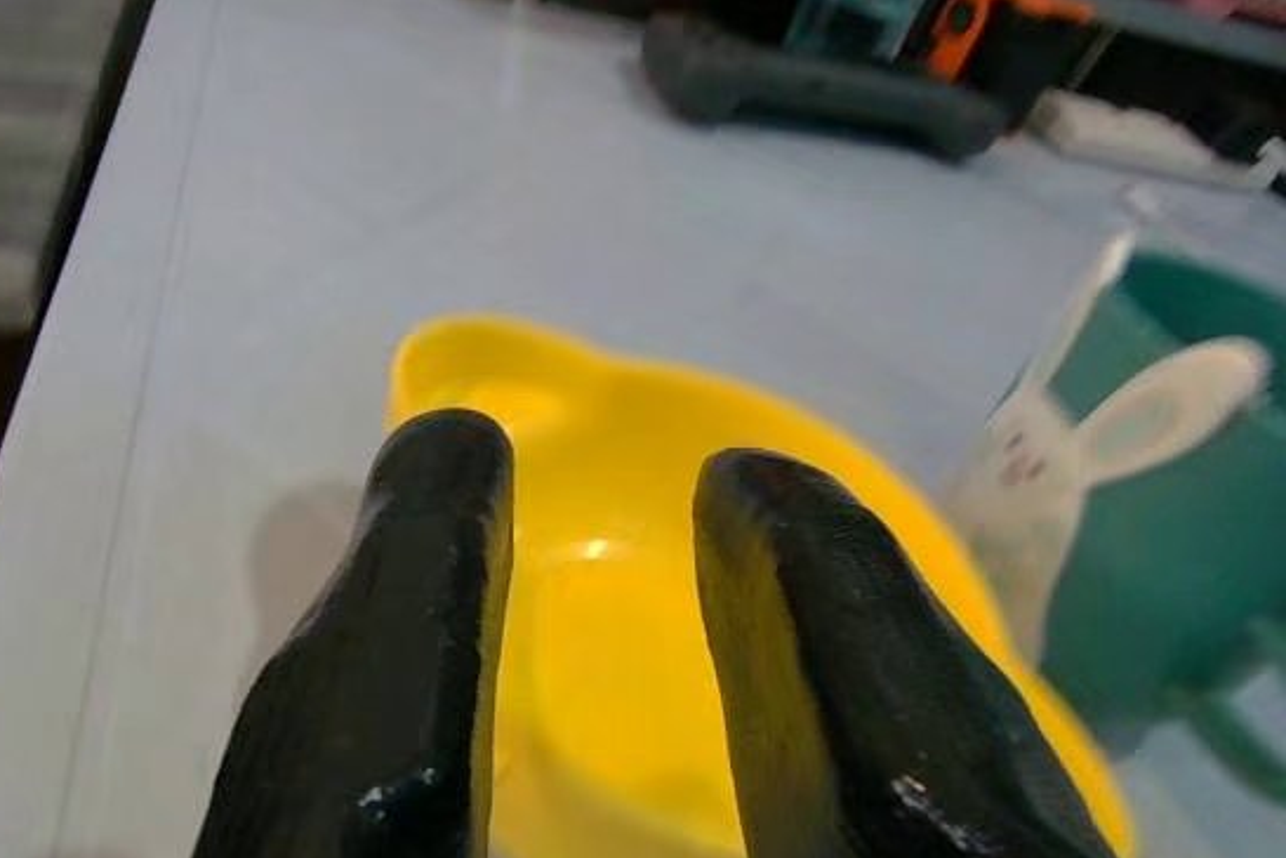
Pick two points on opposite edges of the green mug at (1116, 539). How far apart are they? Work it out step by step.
True size ≈ 11.1 cm
Edges: (1116, 243), (1116, 727)
Size in pixels = 727 − 243 = 484 px
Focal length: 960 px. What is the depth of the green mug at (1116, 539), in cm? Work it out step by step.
Depth = focal length × true size / size in pixels = 960 × 11.1 / 484 = 22.0 cm
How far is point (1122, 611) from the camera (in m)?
0.207
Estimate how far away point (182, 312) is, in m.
0.283
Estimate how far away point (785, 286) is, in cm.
39.1
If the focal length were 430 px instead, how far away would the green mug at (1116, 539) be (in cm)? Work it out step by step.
Depth = focal length × true size / size in pixels = 430 × 11.1 / 484 = 9.9 cm
